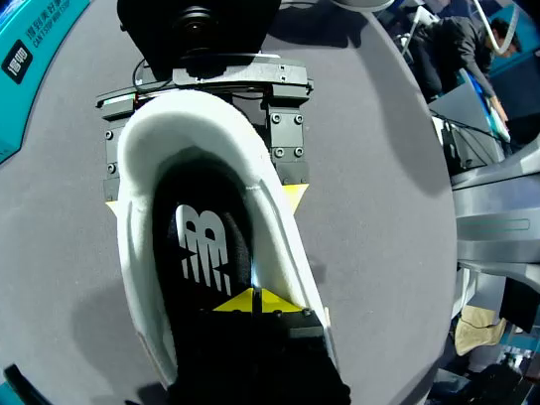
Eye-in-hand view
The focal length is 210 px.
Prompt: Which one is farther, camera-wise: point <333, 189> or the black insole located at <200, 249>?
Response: That would be point <333, 189>.

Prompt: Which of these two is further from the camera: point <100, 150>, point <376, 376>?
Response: Point <376, 376>, I'd say.

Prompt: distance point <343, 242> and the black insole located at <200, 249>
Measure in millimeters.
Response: The distance is about 130 millimetres.

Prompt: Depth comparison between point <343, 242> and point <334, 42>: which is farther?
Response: Point <334, 42> is further.

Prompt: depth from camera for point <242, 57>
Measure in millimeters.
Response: Around 96 millimetres.

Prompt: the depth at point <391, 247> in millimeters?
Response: Somewhere near 198 millimetres.

